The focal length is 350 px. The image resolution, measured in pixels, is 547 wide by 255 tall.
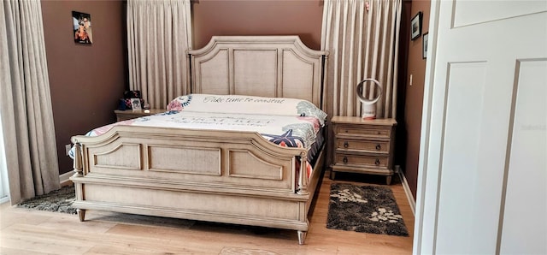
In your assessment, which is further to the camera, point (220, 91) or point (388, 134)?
point (220, 91)

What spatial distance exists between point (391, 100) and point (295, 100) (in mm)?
1113

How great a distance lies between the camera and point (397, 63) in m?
3.96

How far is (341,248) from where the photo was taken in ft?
7.82

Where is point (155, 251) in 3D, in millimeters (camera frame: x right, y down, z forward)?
(-780, 814, 2340)

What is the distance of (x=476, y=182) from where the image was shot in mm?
999

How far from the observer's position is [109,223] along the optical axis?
275cm

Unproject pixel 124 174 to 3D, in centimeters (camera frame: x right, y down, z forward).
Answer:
(-112, 35, 266)

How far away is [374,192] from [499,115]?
2713 millimetres

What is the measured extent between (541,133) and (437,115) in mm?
388

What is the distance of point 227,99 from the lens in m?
4.00

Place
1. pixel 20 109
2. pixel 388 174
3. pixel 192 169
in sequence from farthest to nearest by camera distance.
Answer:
pixel 388 174 → pixel 20 109 → pixel 192 169

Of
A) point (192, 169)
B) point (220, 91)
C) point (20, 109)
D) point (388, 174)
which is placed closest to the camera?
point (192, 169)

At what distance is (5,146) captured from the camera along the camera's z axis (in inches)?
120

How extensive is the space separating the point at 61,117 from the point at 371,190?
327 centimetres

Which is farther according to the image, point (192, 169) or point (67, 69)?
point (67, 69)

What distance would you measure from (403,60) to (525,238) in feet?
11.4

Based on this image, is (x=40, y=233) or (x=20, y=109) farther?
(x=20, y=109)

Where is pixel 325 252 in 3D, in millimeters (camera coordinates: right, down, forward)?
(340, 823, 2332)

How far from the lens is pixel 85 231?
2.62m

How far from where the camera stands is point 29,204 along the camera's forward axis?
3.11 meters

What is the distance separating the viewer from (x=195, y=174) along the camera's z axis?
2551 mm

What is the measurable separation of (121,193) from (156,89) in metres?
2.22
